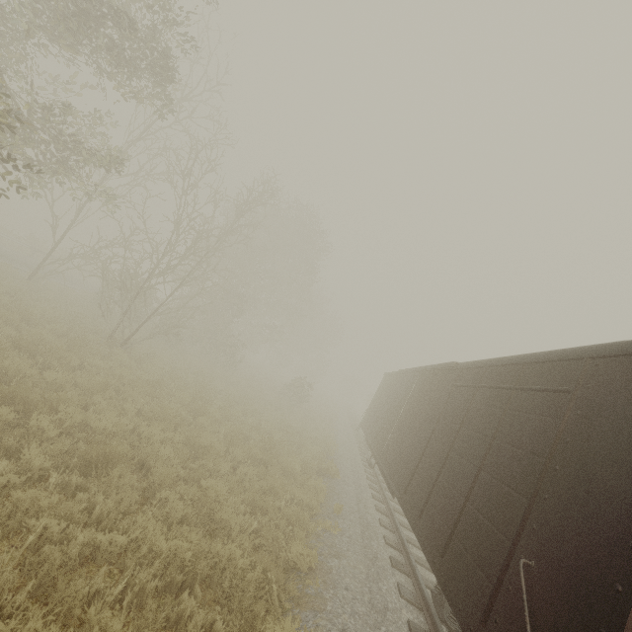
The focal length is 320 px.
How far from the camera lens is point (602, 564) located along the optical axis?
8.44 feet

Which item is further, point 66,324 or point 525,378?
point 66,324

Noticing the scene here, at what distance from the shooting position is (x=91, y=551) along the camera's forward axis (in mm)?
4227

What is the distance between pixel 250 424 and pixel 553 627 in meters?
10.7

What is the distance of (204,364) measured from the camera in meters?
21.5

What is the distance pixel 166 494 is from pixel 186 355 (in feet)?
48.2

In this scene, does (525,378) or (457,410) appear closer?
(525,378)

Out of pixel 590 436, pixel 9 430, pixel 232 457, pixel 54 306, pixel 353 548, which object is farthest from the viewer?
pixel 54 306

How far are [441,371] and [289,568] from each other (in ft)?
20.0

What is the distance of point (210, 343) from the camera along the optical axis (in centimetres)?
2373

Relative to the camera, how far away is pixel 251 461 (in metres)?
9.55

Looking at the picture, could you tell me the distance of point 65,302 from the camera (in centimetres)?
1675

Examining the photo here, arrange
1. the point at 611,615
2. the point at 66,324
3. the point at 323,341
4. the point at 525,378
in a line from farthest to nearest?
the point at 323,341, the point at 66,324, the point at 525,378, the point at 611,615

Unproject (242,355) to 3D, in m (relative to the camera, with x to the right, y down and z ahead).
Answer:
(-5.65, 3.07, 24.27)

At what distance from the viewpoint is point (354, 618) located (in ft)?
16.1

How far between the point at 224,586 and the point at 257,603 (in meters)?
0.52

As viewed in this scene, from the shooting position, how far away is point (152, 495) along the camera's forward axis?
592cm

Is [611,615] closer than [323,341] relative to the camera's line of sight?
Yes

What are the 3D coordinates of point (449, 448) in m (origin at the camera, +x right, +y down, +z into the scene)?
(2.61, 2.59, 6.17)

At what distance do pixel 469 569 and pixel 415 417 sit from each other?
548cm

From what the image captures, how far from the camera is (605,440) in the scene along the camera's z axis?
3096mm

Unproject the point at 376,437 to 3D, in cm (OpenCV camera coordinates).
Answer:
(252, 506, 1312)

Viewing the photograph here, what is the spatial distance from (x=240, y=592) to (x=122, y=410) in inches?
208
